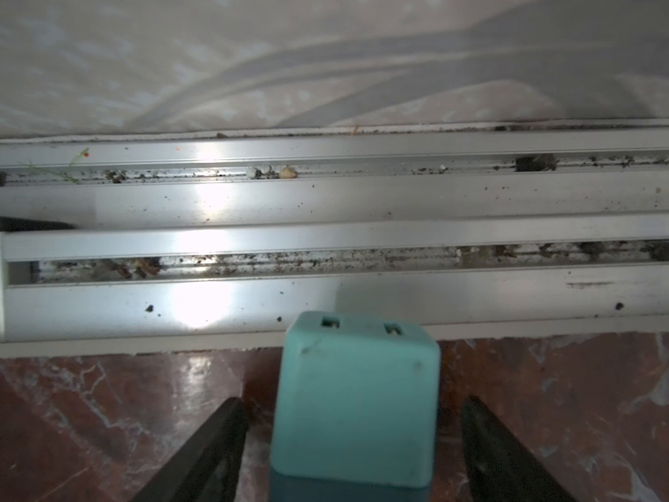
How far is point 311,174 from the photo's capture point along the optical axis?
148 millimetres

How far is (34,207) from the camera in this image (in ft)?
0.50

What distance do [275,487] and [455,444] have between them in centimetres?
6.0

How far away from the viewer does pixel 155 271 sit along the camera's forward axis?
0.412 feet

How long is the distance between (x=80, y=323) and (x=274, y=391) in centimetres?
8.0

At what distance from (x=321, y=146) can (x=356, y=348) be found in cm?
9.7

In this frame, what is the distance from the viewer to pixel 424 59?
9.6 cm

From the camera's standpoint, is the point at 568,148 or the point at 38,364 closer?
the point at 38,364

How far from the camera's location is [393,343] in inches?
3.02

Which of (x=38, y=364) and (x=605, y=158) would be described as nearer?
(x=38, y=364)

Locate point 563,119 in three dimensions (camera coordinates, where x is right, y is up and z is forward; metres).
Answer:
(0.108, 0.058, 0.135)

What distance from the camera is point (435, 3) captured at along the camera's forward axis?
0.07 m

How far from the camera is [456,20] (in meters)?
0.08

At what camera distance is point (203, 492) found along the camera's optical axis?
0.08 metres

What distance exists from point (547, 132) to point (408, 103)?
7.3cm

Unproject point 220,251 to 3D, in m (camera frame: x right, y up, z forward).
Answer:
(-0.042, 0.000, 0.116)

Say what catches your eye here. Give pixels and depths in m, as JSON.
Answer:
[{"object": "table", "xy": [62, 418], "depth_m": 0.106}, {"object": "teal plug", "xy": [355, 386], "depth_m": 0.076}, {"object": "rail", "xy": [530, 297], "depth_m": 0.112}]
